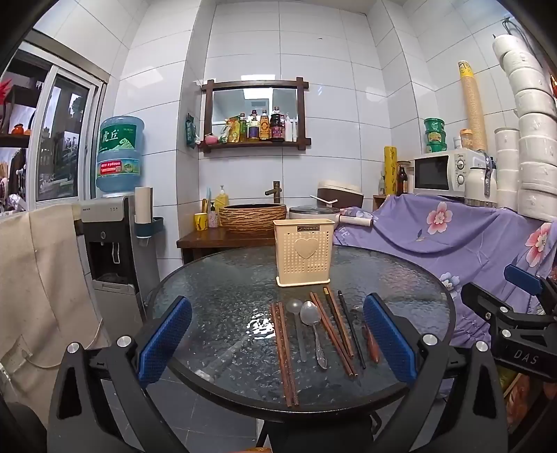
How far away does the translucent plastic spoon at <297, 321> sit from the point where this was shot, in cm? 36.7 centimeters
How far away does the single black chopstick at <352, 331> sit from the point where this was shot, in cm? 31.9 centimeters
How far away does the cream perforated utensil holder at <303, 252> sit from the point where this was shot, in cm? 49.8 centimeters
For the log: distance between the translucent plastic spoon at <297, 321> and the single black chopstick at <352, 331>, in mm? 103 millimeters
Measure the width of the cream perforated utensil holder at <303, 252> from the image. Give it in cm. 13.4 centimeters
